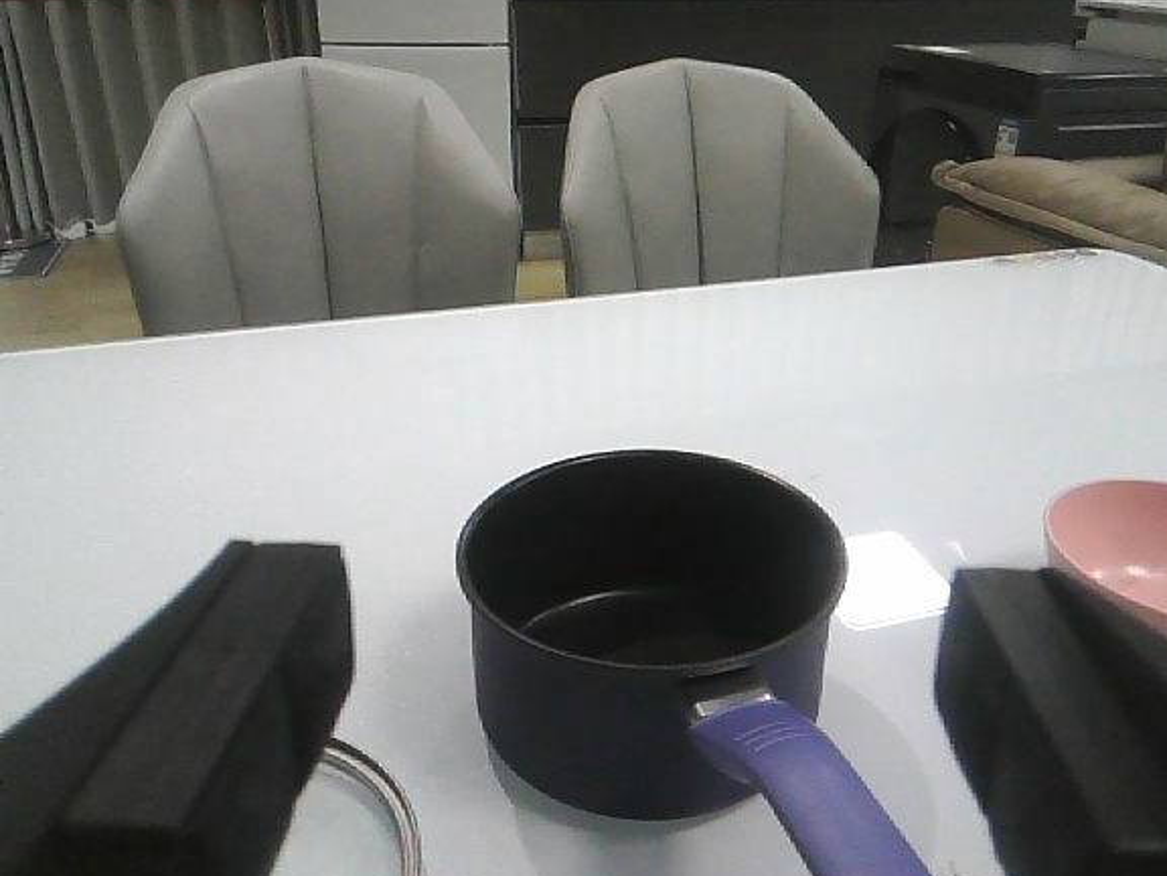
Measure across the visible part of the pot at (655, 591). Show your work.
Actual size: about 13.6 cm
Opposite edges: (510, 765), (822, 669)
Apparent size = sqrt((822 - 510)^2 + (765 - 669)^2) = 326 px
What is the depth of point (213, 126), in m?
1.25
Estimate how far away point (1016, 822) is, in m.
0.09
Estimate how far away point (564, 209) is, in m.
1.30
